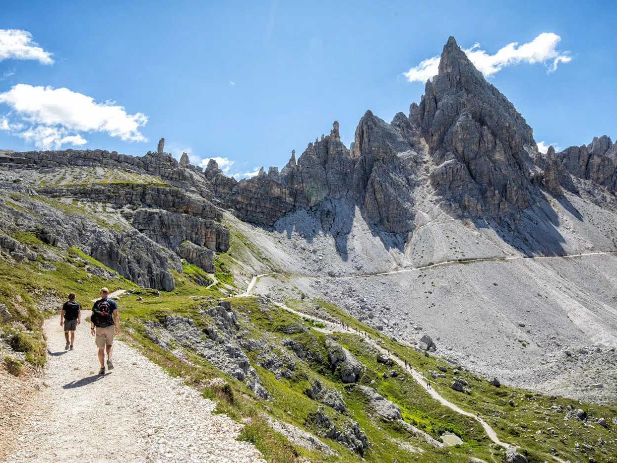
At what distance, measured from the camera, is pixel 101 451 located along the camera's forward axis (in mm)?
11158

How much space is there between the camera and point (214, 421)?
1378 centimetres

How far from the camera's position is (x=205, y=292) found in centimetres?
7979

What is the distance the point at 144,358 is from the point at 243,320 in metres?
35.2

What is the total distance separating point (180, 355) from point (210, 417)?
1378cm

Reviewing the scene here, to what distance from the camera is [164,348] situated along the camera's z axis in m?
27.4

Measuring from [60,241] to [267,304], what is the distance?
39.5 metres

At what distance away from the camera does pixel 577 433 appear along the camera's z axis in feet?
186

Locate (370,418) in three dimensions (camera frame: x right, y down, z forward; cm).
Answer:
(889, 2690, 4929)

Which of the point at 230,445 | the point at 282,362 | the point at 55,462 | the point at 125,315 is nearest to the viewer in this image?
the point at 55,462

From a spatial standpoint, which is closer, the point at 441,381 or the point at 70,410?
the point at 70,410

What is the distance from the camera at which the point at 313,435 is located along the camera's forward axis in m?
28.1

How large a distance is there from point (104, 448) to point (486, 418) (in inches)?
2549

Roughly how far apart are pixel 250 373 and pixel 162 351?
34.8 feet

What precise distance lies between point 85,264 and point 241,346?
3395 cm

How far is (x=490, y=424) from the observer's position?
56.7 metres

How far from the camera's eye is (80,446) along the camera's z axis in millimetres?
11265

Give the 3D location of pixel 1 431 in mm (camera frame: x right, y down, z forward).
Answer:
(-9496, 6194, 10820)

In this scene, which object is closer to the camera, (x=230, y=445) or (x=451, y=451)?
(x=230, y=445)

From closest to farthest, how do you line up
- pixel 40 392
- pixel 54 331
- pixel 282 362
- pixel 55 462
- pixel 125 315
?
pixel 55 462, pixel 40 392, pixel 54 331, pixel 125 315, pixel 282 362

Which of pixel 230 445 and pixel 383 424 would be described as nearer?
pixel 230 445

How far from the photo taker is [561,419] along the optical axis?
60.1 meters

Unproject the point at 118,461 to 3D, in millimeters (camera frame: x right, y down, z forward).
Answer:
(-5814, 7073, 10667)
